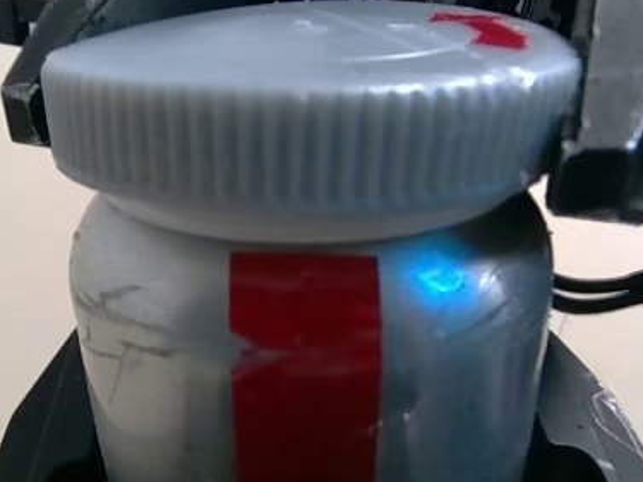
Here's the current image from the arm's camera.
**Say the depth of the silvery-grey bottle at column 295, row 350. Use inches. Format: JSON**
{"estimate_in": 2.4}

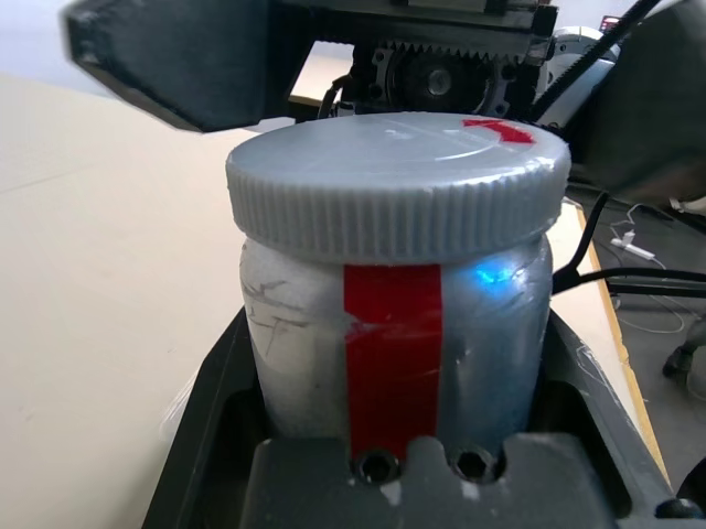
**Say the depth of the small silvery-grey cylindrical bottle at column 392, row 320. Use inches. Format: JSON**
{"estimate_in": 2.5}

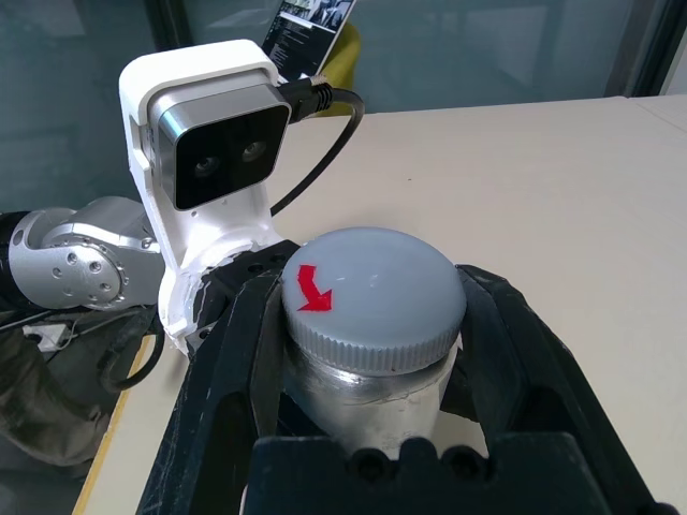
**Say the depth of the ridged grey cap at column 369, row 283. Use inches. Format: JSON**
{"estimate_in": 4.6}

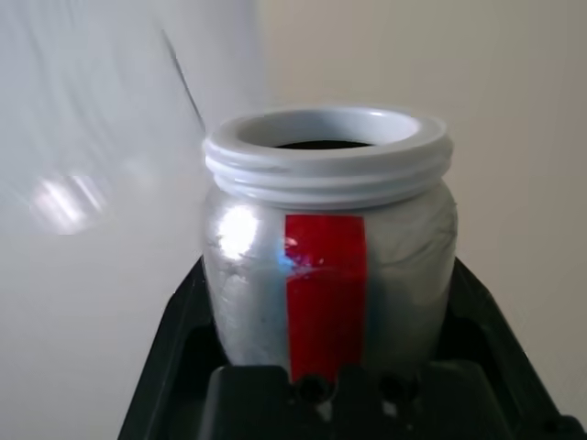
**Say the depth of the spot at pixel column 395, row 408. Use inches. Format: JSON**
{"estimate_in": 2.2}

